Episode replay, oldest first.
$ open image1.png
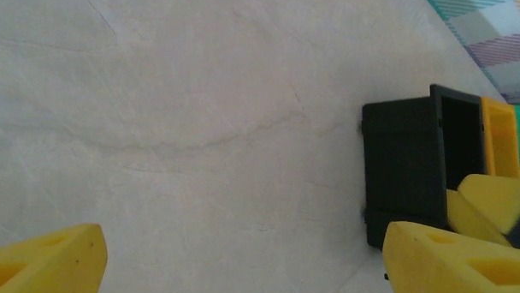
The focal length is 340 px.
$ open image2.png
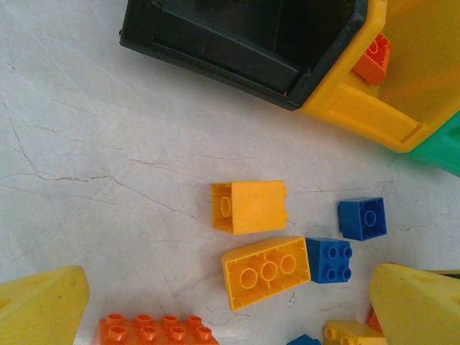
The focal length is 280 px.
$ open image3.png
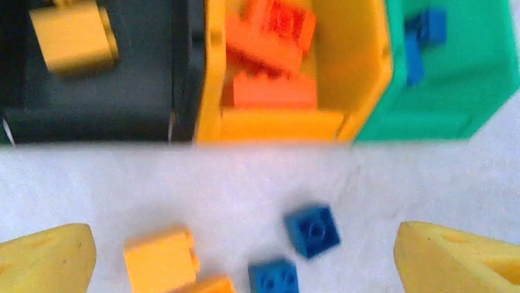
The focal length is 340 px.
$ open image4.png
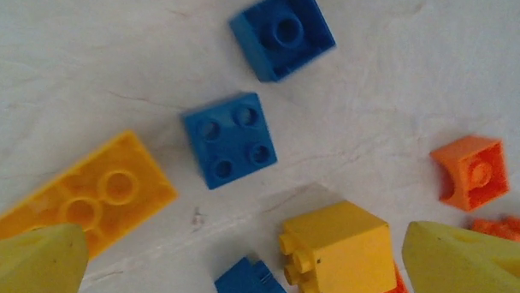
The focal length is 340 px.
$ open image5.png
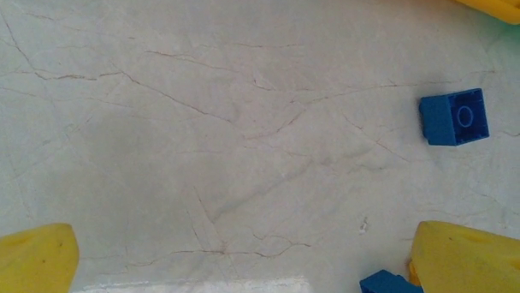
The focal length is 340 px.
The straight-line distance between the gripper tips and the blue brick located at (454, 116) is 17.6 centimetres.
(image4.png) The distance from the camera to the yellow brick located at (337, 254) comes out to 14.0 centimetres.
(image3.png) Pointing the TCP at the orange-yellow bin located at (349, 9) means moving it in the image up.
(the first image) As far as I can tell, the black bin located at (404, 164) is 31.3 centimetres from the camera.
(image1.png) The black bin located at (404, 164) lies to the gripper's right.
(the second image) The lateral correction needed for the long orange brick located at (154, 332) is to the left.
